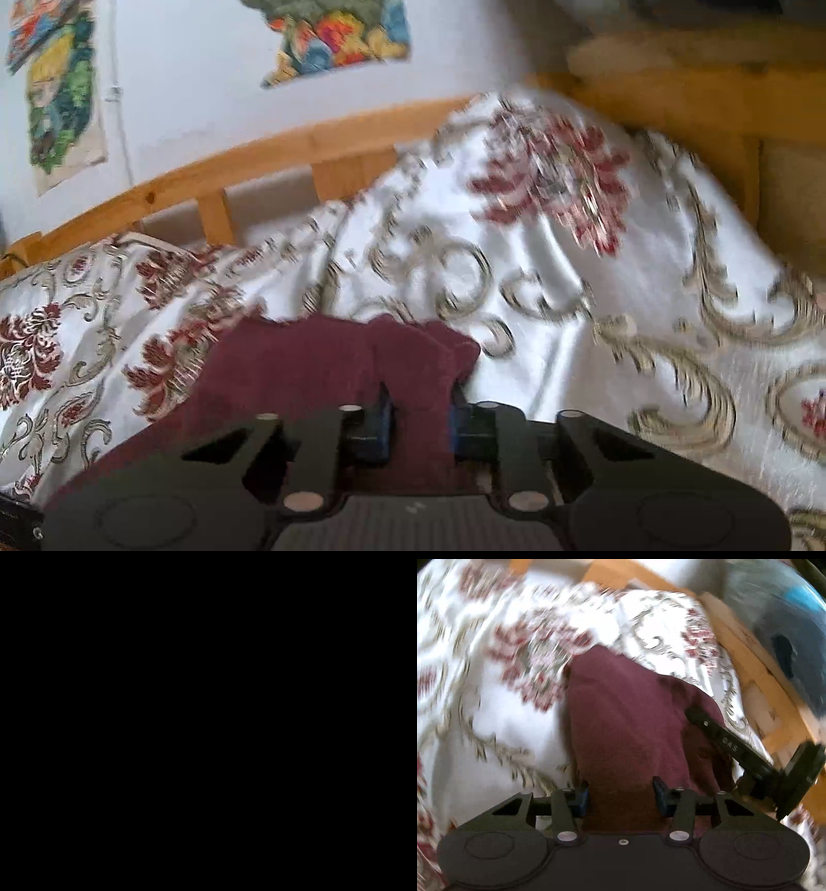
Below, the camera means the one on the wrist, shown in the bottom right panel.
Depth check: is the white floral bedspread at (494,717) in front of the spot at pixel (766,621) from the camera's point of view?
yep

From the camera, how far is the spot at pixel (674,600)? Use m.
0.371 m

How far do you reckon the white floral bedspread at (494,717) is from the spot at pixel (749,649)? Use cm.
57.2 cm

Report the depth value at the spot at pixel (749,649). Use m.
0.398 m

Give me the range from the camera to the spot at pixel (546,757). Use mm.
178 mm

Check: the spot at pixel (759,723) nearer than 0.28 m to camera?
nope

